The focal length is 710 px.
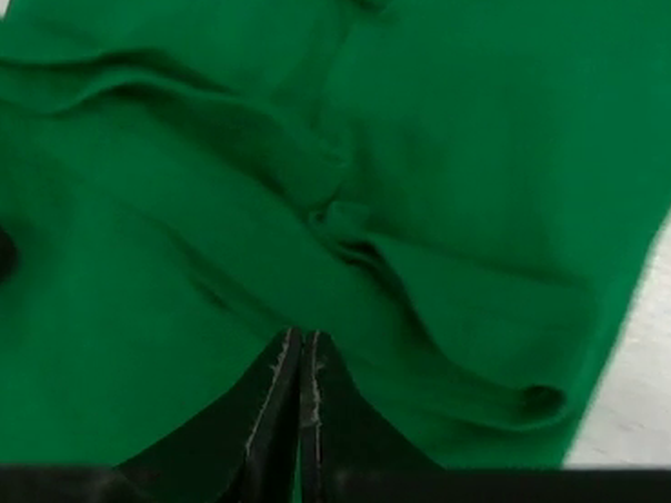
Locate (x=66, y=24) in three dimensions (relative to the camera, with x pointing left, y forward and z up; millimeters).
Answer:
(88, 234, 75)

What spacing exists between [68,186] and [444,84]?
12.2 cm

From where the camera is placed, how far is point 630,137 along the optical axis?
8.40 inches

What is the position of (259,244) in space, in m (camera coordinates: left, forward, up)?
(0.021, 0.199, 0.002)

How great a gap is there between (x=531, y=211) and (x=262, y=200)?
3.16 inches

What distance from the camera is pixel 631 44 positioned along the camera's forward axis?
0.21 meters

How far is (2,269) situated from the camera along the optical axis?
0.19m

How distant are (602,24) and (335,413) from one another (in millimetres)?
164

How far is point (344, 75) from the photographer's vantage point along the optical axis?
0.716 feet

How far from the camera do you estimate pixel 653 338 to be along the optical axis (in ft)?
0.73

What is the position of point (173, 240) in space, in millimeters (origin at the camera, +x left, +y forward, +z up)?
(48, 212, 3)

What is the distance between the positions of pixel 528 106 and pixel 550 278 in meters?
0.05

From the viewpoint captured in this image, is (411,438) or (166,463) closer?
(166,463)

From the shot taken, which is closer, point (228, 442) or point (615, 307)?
point (228, 442)

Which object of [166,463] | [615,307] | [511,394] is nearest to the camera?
[166,463]

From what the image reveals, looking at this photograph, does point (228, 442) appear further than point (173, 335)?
No

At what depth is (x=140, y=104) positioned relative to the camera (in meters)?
0.21

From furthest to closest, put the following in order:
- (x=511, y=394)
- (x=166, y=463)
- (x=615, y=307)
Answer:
(x=615, y=307)
(x=511, y=394)
(x=166, y=463)

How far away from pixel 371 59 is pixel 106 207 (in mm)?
94

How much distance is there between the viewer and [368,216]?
21.3cm

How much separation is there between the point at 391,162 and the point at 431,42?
0.04 metres

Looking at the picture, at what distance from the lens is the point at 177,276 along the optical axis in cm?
21.2

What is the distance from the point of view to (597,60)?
0.21 metres
